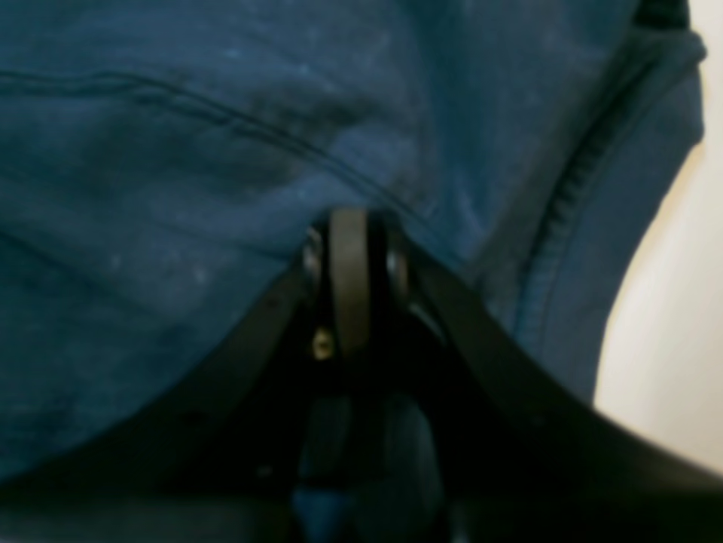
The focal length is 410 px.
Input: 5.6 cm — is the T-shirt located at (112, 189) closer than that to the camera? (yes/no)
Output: no
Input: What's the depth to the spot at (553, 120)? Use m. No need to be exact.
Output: Roughly 0.11 m.
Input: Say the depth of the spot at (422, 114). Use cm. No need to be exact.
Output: The depth is 11 cm.
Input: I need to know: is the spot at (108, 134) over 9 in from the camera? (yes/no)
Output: no
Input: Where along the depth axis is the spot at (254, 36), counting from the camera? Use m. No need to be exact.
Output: 0.11 m, roughly.
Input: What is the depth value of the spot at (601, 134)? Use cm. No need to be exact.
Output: Somewhere near 11 cm.
